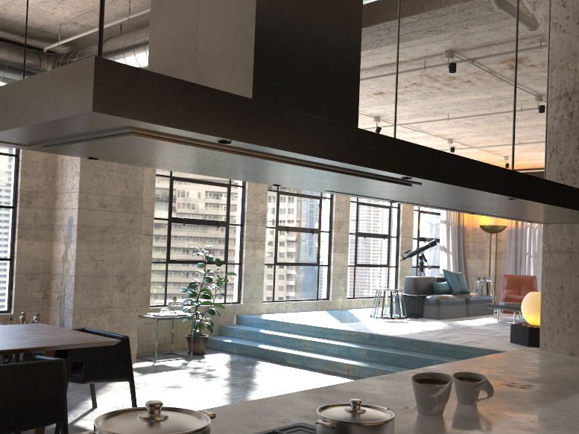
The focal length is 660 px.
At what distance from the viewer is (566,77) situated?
3.99 metres

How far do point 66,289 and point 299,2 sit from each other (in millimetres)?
7083

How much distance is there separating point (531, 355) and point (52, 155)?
644 cm

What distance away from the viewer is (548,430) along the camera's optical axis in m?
2.09

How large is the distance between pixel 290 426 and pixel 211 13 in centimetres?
121

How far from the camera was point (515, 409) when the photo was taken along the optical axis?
2376mm

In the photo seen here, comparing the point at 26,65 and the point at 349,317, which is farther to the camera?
the point at 349,317

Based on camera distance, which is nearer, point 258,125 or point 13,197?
point 258,125

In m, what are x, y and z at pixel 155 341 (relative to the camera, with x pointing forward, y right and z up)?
(9.35, -1.90, -1.77)

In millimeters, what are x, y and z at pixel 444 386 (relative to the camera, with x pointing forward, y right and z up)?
(2185, 517, -567)

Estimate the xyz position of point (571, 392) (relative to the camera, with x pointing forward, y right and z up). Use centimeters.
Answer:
(272, 117, -73)

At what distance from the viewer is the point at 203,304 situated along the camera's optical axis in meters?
9.30

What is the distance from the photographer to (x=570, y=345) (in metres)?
3.82

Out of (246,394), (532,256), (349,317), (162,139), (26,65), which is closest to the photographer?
(162,139)

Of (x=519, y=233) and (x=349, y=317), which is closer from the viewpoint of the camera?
(x=349, y=317)

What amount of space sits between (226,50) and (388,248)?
12.4 m

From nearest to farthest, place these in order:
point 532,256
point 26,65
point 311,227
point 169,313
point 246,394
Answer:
point 246,394 < point 26,65 < point 169,313 < point 311,227 < point 532,256

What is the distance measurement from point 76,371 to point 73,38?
342 centimetres

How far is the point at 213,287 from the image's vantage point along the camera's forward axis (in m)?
9.39

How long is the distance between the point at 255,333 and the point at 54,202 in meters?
3.38

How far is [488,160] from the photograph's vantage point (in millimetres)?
14412

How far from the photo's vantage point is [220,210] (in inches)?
407

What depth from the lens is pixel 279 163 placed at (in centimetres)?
154
